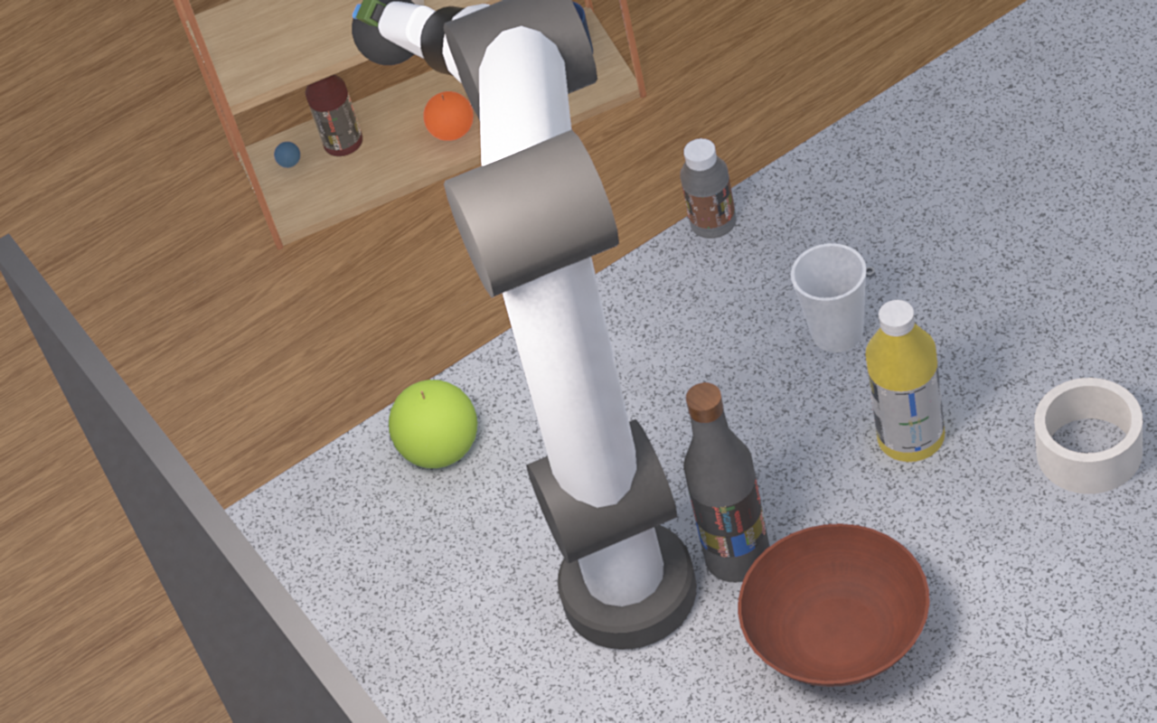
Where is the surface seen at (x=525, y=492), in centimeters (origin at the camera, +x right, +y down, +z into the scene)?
(-4.9, 12.2, 245.9)

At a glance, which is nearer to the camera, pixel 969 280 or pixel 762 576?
pixel 762 576

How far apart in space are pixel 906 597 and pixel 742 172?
1.615m

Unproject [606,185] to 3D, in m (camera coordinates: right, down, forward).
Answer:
(0.042, -0.257, 3.858)

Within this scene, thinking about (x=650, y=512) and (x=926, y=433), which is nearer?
(x=650, y=512)

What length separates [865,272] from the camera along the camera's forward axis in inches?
96.10

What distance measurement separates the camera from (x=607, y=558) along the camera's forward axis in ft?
7.421

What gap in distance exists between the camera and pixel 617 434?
213.9 centimetres

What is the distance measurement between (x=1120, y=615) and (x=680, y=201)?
1.644 metres

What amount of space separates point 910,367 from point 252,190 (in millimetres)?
1861

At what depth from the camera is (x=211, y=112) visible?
410.2 cm

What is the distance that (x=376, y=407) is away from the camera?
366.6 cm

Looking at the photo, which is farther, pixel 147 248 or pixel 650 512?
pixel 147 248

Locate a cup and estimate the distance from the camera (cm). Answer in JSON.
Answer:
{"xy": [832, 295], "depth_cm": 251.2}

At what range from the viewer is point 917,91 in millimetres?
2699

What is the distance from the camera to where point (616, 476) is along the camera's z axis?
2.177m

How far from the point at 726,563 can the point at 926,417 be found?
0.731 feet

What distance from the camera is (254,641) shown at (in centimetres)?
207.7
